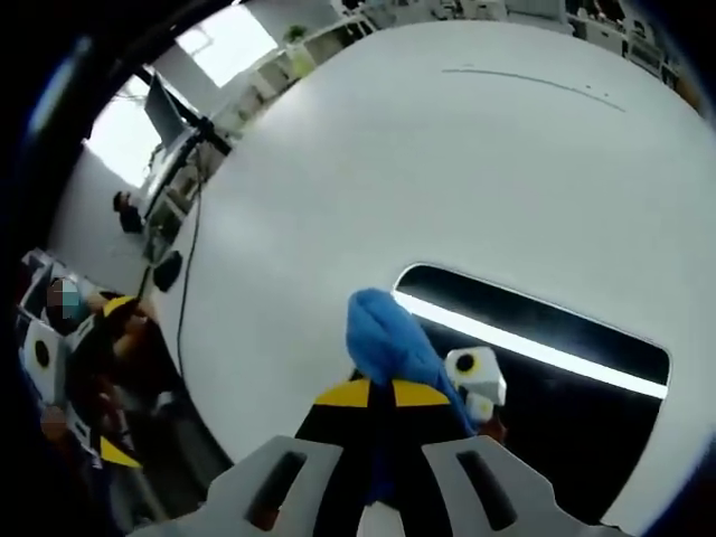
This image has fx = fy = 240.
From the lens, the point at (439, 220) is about 16.6 cm away.
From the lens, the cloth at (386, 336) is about 11.3 cm away.
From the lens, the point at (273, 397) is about 16.4 cm away.
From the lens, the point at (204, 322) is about 23.8 cm away.
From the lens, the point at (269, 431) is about 15.4 cm away.
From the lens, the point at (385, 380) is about 10.5 cm away.
